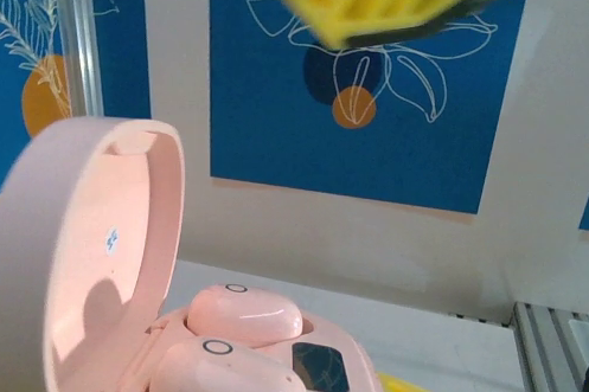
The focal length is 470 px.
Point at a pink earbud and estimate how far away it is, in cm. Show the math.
Pixel: (249, 316)
Opposite edges: (191, 304), (301, 328)
Size in the image = sqrt((301 - 191)^2 + (328 - 304)^2) = 113 px
Real size ≈ 2.1 cm
Depth = focal length * real size / size in the image = 470 * 2.1 / 113 = 8.7 cm
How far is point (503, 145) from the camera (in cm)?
61.2
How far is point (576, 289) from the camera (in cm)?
64.2
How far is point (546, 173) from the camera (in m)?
0.605
